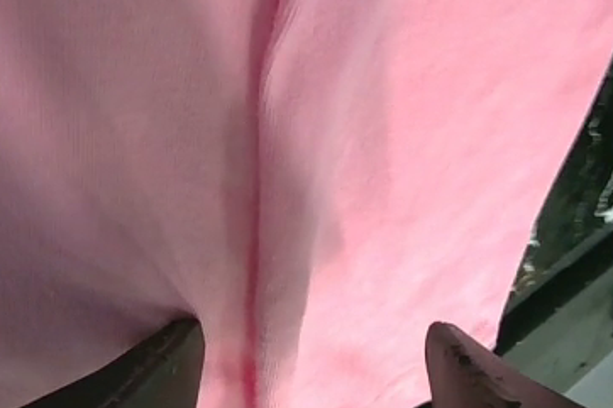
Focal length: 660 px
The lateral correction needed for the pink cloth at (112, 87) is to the left.
